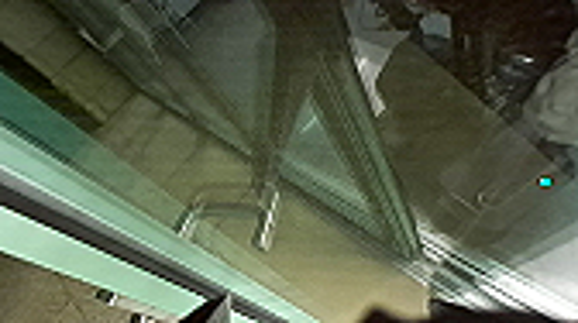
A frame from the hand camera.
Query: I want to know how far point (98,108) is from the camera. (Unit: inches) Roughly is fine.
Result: ~10 in
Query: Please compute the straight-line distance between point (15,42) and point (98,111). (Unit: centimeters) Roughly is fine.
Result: ~8 cm
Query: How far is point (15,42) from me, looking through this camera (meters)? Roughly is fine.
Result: ~0.18 m
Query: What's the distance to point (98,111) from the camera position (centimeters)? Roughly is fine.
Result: ~25 cm
